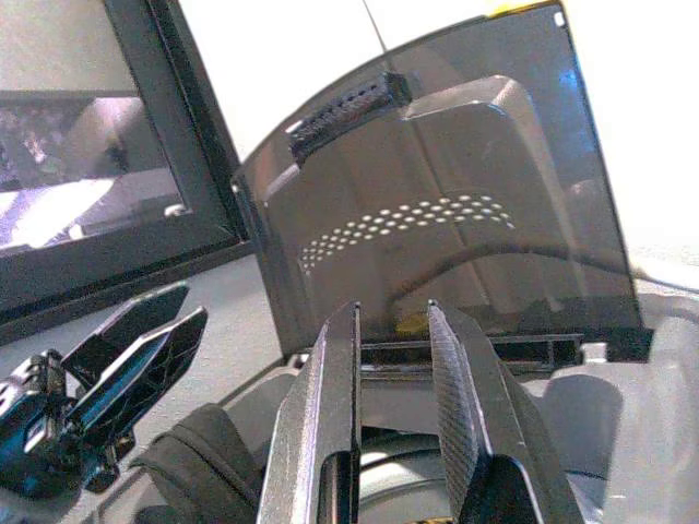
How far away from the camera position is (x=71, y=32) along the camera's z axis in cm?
76.9

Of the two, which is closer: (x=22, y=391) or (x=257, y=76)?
(x=22, y=391)

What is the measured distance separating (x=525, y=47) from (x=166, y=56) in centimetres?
77.1

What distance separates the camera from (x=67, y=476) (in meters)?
0.219

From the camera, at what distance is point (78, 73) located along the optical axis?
2.518 feet

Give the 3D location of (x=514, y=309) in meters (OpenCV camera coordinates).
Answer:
(0.143, 0.046, 0.383)

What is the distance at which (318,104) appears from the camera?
1.529ft

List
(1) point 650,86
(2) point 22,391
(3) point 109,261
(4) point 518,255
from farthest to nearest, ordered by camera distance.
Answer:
(3) point 109,261 → (1) point 650,86 → (4) point 518,255 → (2) point 22,391

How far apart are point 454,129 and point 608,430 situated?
10.17 inches

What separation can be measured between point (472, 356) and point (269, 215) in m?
0.515

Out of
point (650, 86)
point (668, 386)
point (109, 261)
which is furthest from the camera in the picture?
point (109, 261)

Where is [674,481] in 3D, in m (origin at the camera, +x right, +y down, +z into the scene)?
(0.167, 0.116, 0.227)

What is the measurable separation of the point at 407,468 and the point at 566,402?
0.201 m

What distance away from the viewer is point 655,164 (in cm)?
48.4

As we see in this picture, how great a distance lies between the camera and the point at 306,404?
7.4 cm

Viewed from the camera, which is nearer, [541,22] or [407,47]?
[541,22]

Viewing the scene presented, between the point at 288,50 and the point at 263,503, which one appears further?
the point at 288,50

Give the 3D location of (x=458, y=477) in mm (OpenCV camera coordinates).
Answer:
(19, 38, 77)

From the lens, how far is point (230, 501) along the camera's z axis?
465mm

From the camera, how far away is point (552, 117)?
1.077 feet

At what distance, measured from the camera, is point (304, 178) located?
1.698ft

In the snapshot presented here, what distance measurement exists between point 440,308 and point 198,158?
2.819ft

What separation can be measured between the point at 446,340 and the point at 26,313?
0.695m
